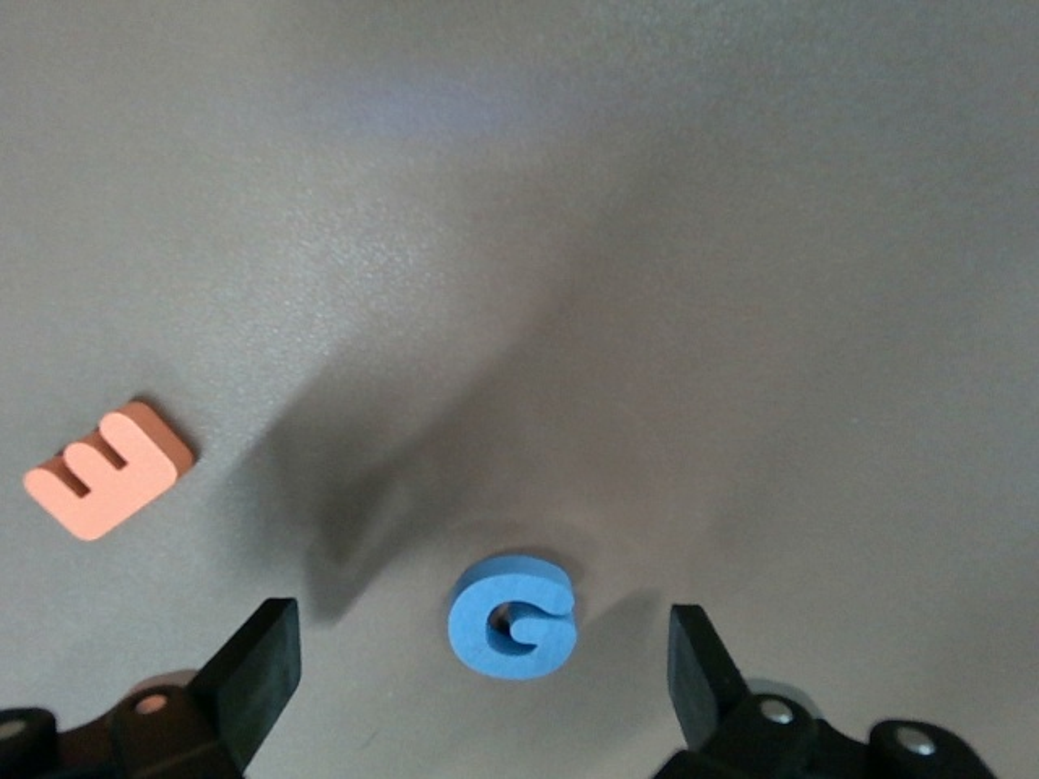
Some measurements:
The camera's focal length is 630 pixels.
Is the width of the small blue letter at [525, 645] shorter than 6.6cm? (Y/N)
Answer: Y
Does the small blue letter at [525, 645] appear to the left or to the right of the orange letter at [114, 471] in the frame?
Answer: right
is a 0.9cm opening between the fingers too small for the orange letter at [114, 471]? (Y/N)
Answer: Y
